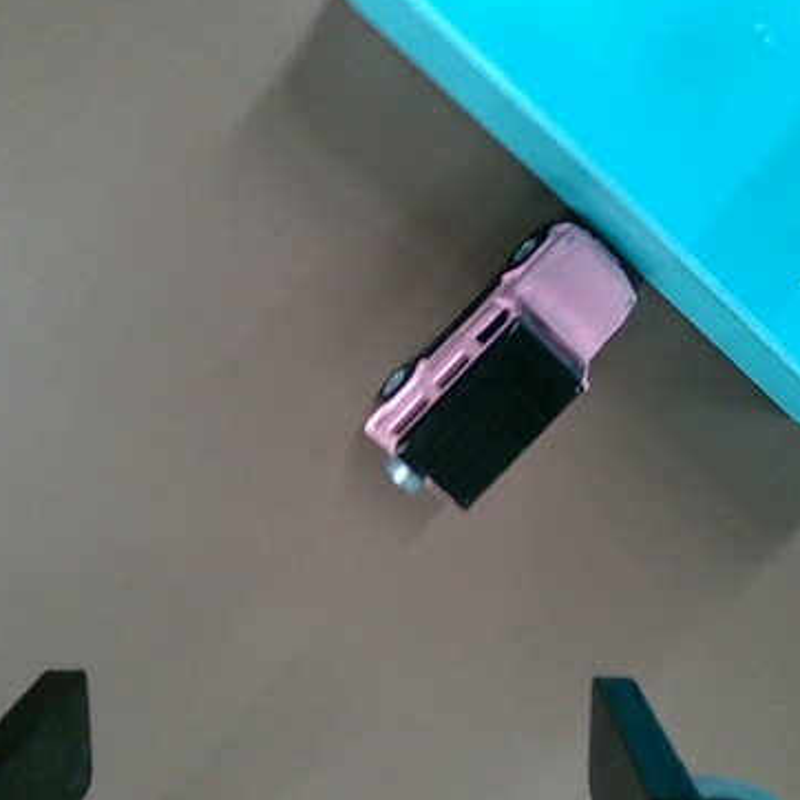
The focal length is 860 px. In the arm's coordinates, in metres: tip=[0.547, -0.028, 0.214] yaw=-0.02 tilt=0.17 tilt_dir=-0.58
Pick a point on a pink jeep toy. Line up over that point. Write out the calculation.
Pink jeep toy: pixel (454, 416)
Spot straight below the gripper: (299, 415)
Gap right in the image ≈ 0.060 m
Gap up in the image ≈ 0.008 m
Image right, in the arm's axes = (cos(yaw), sin(yaw)) = (cos(-0.02), sin(-0.02)) = (1.000, -0.020)
Image up, in the arm's axes = (-sin(yaw), cos(yaw)) = (0.020, 1.000)
Move = gap right · image right + gap up · image up = 0.060 · (1.000, -0.020) + 0.008 · (0.020, 1.000) = (0.060, 0.007) m
New position = tip + move = (0.547, -0.028) + (0.060, 0.007) = (0.607, -0.021) m
Distance to move = √(0.060² + 0.007²) = 0.060 m
Lined up before moving (within 0.02 m)? 0.060 ≥ 0.02, so no
